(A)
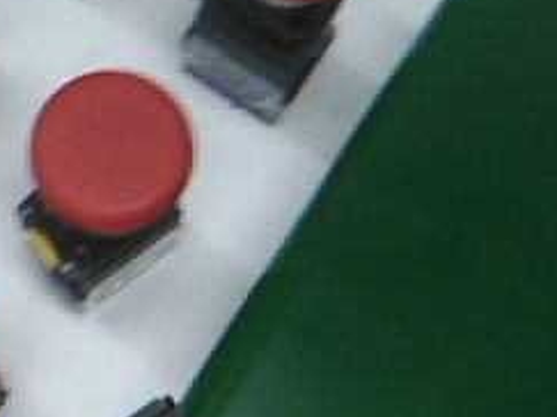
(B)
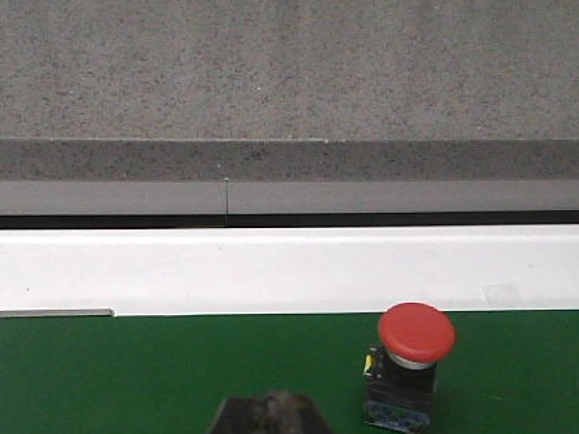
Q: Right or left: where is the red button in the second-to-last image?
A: left
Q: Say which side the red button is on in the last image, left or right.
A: right
